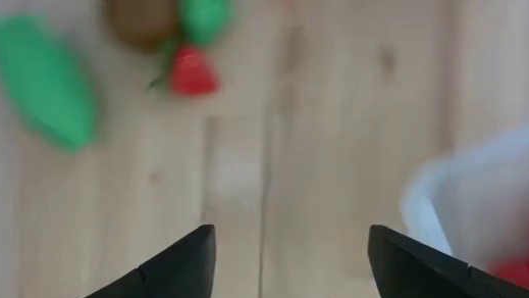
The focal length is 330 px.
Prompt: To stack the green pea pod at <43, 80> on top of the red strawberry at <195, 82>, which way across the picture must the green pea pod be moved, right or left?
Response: right

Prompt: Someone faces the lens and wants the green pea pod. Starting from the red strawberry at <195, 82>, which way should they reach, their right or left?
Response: right

